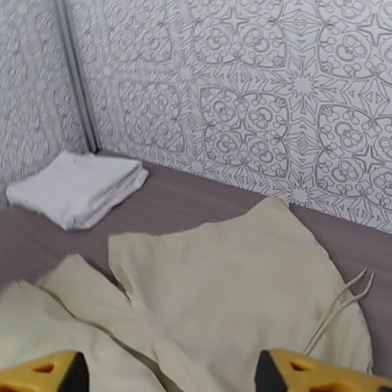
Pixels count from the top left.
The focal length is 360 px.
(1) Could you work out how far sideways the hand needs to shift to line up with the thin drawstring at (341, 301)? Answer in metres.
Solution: right by 0.21 m
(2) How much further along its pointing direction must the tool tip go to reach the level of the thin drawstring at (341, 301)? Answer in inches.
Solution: roughly 10 in
